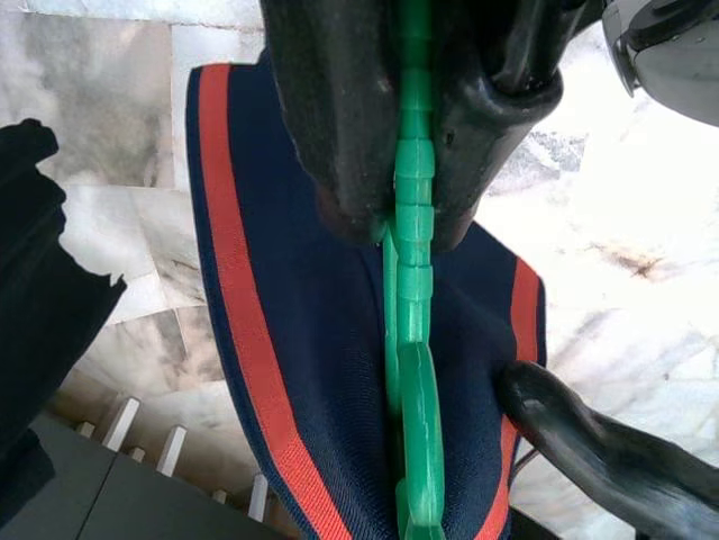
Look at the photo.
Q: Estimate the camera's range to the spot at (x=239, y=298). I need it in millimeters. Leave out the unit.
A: 108
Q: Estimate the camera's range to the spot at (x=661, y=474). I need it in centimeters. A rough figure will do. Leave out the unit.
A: 12
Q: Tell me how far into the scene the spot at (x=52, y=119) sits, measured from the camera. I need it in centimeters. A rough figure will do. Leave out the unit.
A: 83
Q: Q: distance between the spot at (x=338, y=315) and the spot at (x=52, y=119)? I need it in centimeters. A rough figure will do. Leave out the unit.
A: 97
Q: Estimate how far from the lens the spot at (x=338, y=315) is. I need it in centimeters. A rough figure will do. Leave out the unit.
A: 11
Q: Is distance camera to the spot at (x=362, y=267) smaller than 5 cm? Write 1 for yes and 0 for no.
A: 0
